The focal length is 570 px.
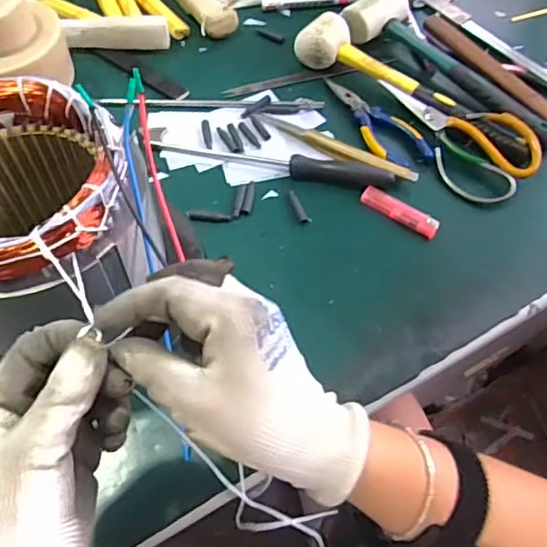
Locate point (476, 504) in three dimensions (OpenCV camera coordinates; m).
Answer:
(0.112, 0.126, 0.321)

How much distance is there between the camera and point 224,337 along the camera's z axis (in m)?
0.28

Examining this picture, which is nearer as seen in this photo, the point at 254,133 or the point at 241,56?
the point at 254,133

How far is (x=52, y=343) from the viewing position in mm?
302

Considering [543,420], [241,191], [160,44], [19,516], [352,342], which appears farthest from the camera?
[543,420]

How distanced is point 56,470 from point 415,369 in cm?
29.5

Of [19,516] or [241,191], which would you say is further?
[241,191]

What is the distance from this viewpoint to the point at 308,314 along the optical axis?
50.3cm

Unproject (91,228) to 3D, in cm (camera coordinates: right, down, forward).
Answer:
(-10.8, -2.8, 34.2)

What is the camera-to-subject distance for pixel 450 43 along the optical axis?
670 millimetres

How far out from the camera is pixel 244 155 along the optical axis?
1.903 feet

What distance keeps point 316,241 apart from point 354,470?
0.908 ft

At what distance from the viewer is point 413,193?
0.58 metres

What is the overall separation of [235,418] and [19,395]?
11.2 cm

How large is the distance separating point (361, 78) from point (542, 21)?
58.2 centimetres

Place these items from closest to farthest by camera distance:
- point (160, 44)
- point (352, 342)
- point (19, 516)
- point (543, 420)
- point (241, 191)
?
point (19, 516) → point (352, 342) → point (241, 191) → point (160, 44) → point (543, 420)

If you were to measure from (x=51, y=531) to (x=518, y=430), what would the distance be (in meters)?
1.20

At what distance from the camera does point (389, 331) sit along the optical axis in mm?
495

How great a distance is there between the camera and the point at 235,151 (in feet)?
1.91

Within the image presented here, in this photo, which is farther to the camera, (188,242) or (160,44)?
(160,44)

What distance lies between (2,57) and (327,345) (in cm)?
39.8

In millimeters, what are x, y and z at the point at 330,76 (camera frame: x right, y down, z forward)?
(66, -231, 639)

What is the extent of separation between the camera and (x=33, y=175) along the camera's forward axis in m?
0.43
